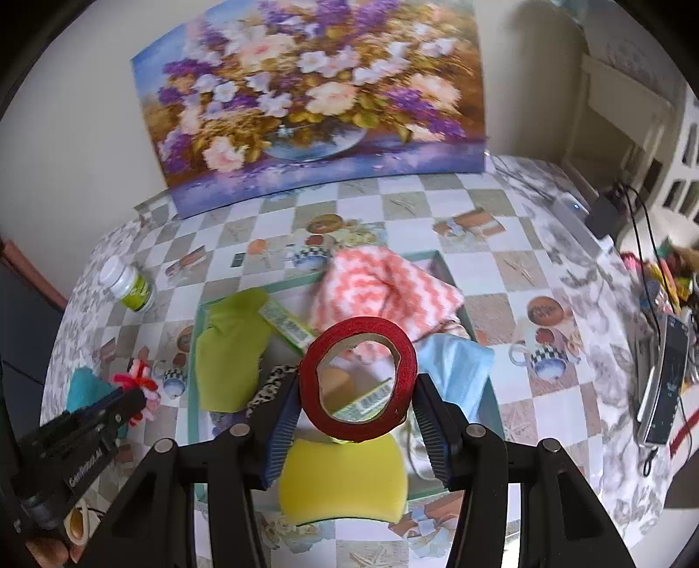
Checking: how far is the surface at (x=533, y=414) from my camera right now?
20.5 cm.
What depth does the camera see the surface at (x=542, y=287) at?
26.7 cm.
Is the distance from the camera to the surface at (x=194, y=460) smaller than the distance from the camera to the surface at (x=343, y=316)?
Yes.
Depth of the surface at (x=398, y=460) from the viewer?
17.5 cm.
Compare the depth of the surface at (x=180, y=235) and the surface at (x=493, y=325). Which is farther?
The surface at (x=180, y=235).
